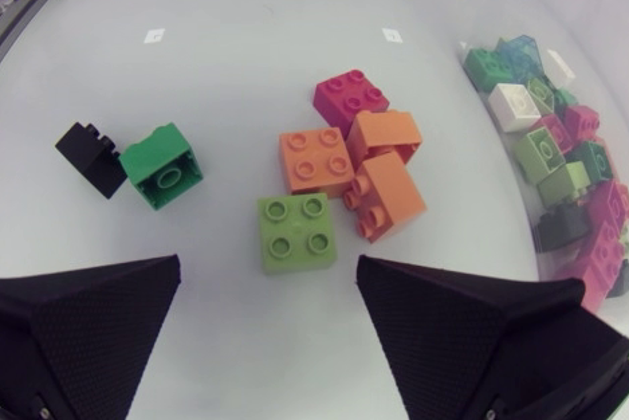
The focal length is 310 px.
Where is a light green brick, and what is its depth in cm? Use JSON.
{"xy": [295, 228], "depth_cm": 12.9}
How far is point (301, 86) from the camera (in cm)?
19.1
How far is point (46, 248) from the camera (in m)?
0.140
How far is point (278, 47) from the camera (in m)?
0.209
